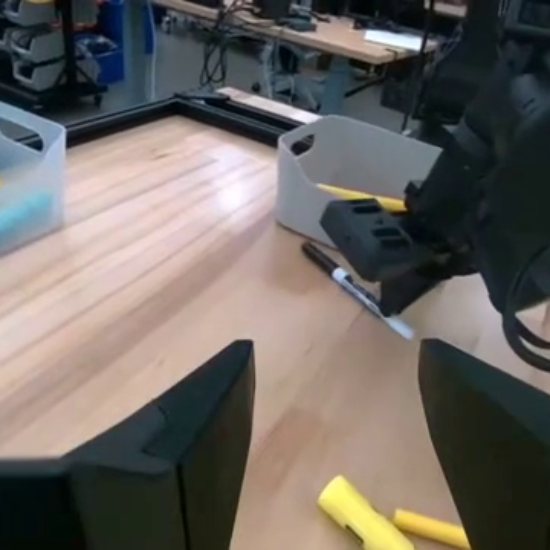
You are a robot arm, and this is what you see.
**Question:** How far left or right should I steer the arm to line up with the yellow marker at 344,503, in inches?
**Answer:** 0.5 inches right

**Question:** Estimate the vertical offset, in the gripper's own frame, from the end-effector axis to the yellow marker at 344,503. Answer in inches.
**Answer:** 5.3 inches down

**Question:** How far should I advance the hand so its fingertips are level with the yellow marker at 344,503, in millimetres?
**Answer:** 98 millimetres

